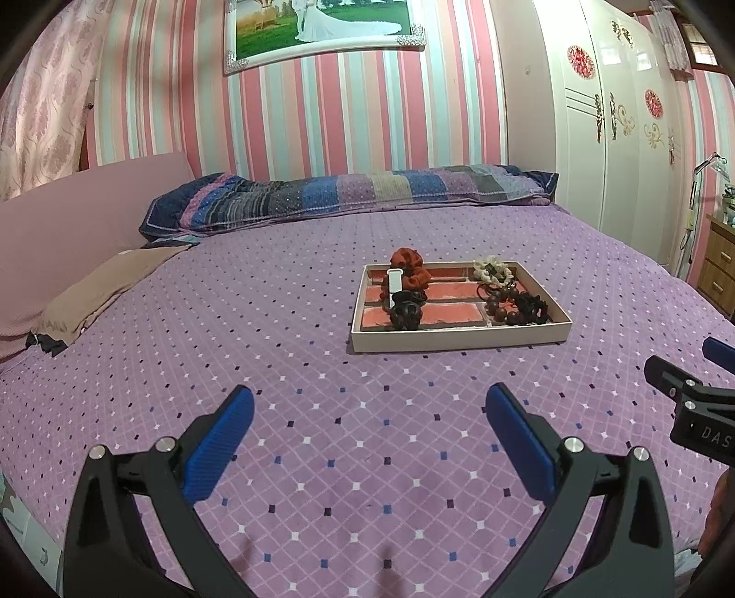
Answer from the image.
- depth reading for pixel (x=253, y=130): 153.6 centimeters.
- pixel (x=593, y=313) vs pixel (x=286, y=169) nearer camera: Pixel (x=593, y=313).
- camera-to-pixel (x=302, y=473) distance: 22.7 centimeters.
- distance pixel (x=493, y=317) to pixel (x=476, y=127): 170.9 centimeters.
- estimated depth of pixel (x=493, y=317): 43.3 centimeters.
